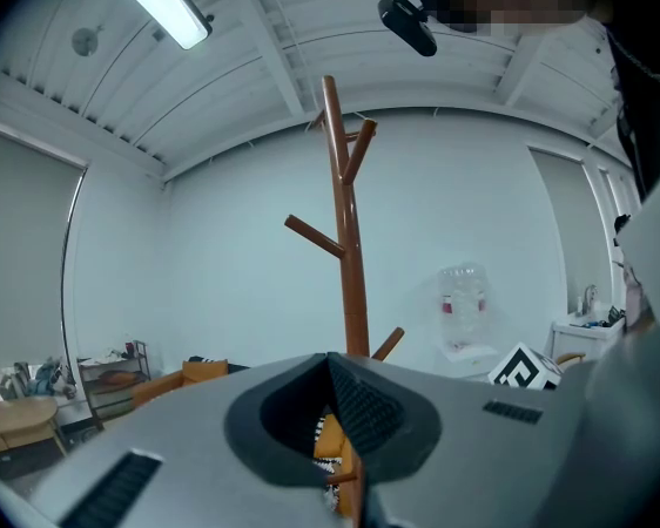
[request] What is the distance between the camera and the surface at 446,346? [centimeters] Number only.
[reply] 88.1
[request] Depth reading at the surface at 345,122? [centimeters] Number only.
[reply] 138.7
[request] What's the distance to the coat rack at 350,239 from the camera position? [centimeters] Number only.
[reply] 24.0
[request] From where this photo was taken, how far away is the surface at 453,175? [centimeters] Number only.
[reply] 114.5
[request] quick check: the surface at 270,351 or the surface at 473,345 closer to cam?
[reply] surface at 473,345
[request] Quick check: how far is the surface at 270,351 from the coat rack at 350,239? [centimeters] Number only.
[reply] 131.9
